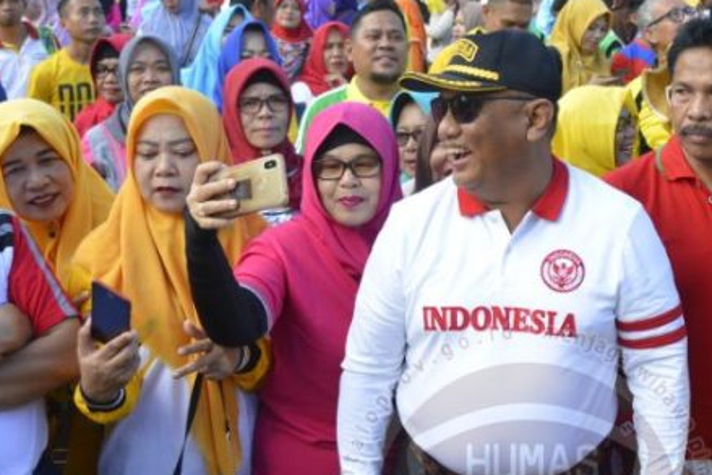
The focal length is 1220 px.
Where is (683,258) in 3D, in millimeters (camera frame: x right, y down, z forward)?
(865, 58, 3157)

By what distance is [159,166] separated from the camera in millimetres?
3374

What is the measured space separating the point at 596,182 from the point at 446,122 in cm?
39

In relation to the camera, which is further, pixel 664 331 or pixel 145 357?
pixel 145 357

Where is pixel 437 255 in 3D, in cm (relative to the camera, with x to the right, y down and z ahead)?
(19, 4, 279)

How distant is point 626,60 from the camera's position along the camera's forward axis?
294 inches

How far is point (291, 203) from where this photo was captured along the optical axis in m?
4.62

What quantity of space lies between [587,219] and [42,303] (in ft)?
4.42

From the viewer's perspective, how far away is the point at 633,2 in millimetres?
9976

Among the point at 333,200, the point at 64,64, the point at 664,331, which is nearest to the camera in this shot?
the point at 664,331

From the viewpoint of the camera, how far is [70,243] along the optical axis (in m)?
3.80

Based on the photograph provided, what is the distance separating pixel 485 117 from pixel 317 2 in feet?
31.0

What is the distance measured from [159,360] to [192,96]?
2.48 ft

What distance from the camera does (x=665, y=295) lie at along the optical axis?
275 cm

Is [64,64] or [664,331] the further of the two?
[64,64]

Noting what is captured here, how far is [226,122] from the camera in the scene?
4920 millimetres

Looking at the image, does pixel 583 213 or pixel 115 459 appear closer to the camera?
pixel 583 213

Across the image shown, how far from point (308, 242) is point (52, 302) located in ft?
2.09

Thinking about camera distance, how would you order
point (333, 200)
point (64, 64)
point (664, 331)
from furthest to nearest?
point (64, 64) > point (333, 200) > point (664, 331)

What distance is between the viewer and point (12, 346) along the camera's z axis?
10.0 feet

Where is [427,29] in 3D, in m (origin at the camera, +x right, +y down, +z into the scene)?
(0.71, -2.08, 12.13)

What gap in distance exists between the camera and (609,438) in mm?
2961

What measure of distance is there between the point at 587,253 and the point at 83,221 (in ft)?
5.78
